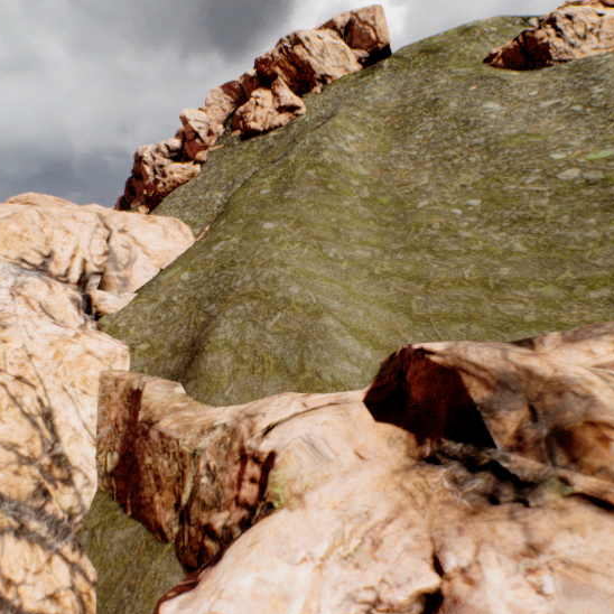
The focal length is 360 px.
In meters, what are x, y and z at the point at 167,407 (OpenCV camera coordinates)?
(-5.60, 4.01, 13.96)

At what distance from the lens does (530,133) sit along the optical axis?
1221 inches

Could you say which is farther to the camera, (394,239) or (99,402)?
(394,239)

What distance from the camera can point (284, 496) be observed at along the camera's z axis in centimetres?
946

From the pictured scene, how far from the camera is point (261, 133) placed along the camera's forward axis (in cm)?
6339

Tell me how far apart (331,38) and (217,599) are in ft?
275

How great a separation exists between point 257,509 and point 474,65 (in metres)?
64.0

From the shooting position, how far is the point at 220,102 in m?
74.6

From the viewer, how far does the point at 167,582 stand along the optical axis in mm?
10155

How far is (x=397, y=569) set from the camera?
713 cm

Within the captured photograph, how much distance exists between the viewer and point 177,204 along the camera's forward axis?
178ft

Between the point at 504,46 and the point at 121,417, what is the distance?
62.8m

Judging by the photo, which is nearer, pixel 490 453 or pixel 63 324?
pixel 490 453

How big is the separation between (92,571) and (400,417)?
37.3ft

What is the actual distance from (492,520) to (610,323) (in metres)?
7.56

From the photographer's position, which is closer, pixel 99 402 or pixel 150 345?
pixel 99 402

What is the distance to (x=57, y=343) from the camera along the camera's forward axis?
53.7 feet

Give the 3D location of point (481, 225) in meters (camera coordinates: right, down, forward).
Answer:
(10.99, -5.14, 23.54)

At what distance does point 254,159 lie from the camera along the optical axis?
5693 cm

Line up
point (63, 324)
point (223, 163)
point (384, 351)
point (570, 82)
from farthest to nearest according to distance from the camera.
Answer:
point (223, 163) > point (570, 82) > point (63, 324) > point (384, 351)

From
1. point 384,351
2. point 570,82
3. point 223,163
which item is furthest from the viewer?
point 223,163

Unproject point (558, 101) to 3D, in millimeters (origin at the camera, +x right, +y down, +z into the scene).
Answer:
(23179, -19012, 34948)

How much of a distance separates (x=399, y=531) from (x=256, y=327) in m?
11.0
